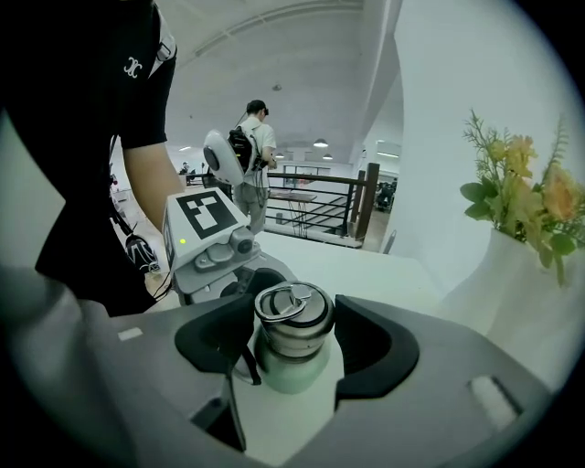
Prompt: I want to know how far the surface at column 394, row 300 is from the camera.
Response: around 0.239 m

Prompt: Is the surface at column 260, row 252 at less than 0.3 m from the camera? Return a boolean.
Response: true

